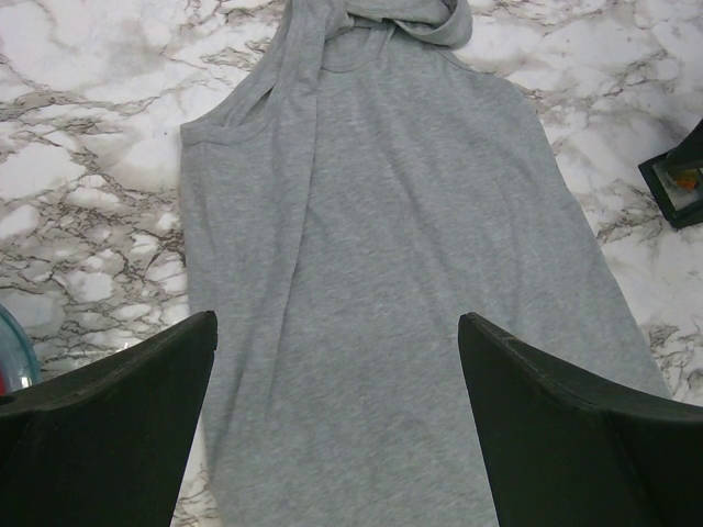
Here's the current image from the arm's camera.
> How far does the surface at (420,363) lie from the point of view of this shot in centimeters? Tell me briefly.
Roughly 35.7 cm.
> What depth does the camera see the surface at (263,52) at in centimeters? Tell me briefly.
I'd say 38.1 cm.
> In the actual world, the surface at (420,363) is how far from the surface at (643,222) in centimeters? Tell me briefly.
The distance is about 29.7 cm.
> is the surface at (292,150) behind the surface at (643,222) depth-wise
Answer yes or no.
no
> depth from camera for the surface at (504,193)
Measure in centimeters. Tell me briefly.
Roughly 40.4 cm.
